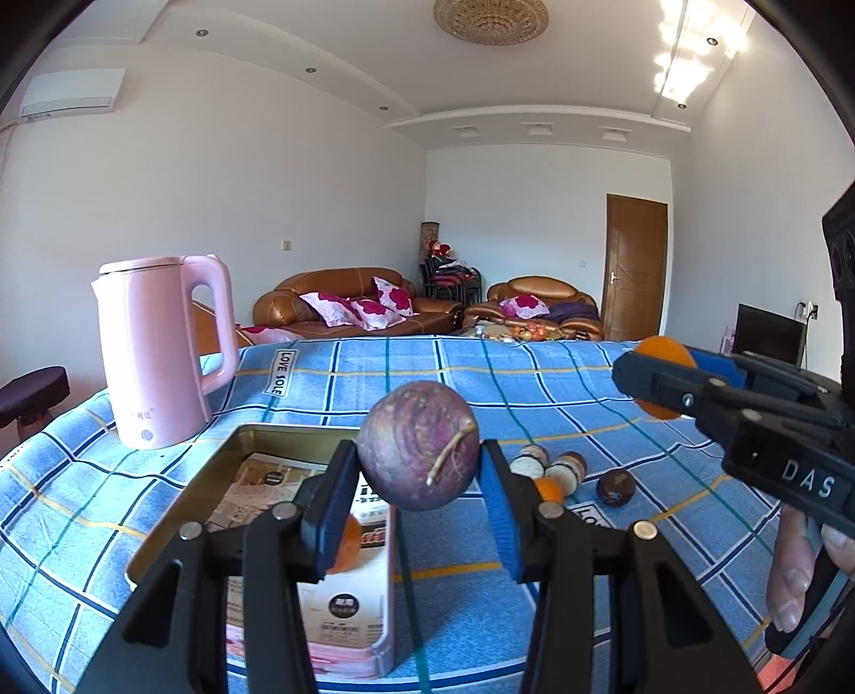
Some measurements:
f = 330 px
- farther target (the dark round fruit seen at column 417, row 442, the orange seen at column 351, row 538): orange
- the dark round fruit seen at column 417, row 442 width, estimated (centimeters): 4
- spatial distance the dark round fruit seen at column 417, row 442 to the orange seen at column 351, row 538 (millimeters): 123
